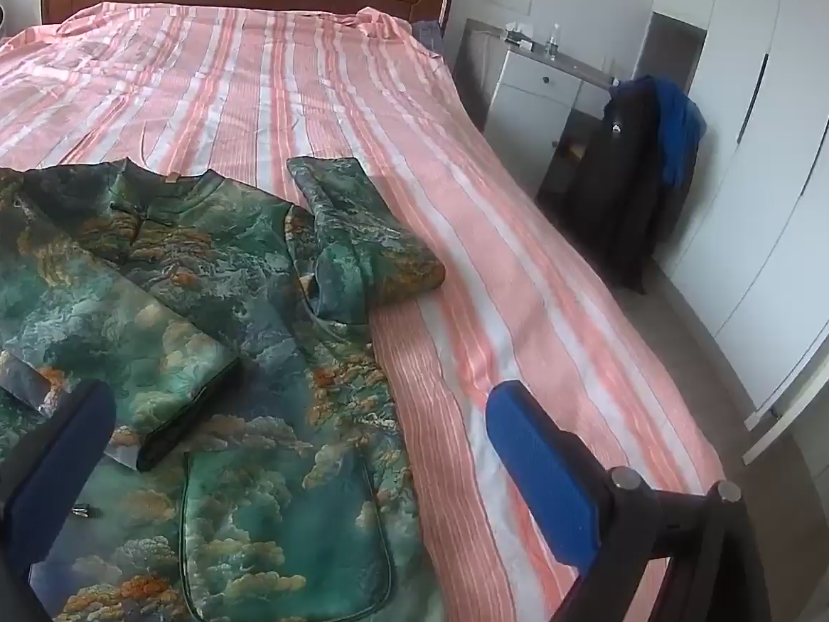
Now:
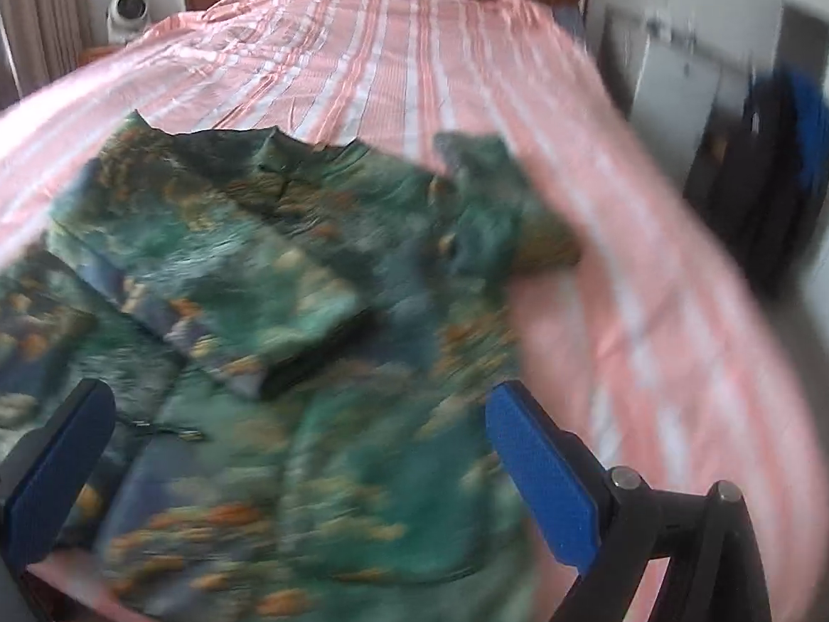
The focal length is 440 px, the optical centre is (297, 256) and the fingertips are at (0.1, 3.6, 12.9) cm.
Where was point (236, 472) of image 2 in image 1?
[133, 545]
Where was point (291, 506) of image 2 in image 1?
[194, 571]
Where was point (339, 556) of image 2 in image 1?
[254, 611]
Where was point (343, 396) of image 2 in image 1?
[223, 455]
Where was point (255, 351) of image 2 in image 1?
[127, 421]
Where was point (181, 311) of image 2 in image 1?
[48, 380]
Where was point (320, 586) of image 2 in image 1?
out of view
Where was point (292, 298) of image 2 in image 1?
[157, 356]
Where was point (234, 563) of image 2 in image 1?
out of view
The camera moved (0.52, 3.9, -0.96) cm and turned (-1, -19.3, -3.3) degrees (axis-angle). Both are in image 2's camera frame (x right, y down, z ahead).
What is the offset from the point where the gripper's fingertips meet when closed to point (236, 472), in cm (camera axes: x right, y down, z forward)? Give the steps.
Same point in image 1: (133, 545)
Lens distortion: too large to triangulate
Depth by eye ≈ 27.3 cm
Right of the camera ≈ -4.2 cm
Down from the camera ≈ 14.7 cm
From the fingertips = (right, down, depth) − fingertips = (-4.2, 14.7, 27.3) − (0.1, 3.6, 12.9) = (-4.3, 11.1, 14.4) cm
Between the fingers? no
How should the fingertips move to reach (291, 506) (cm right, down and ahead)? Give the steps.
Same point in image 1: (194, 571)
Lens distortion: too large to triangulate
Depth by eye ≈ 25.5 cm
Right of the camera ≈ -0.4 cm
Down from the camera ≈ 16.3 cm
From the fingertips = (right, down, depth) − fingertips = (-0.4, 16.3, 25.5) − (0.1, 3.6, 12.9) = (-0.5, 12.7, 12.6) cm
Between the fingers? no
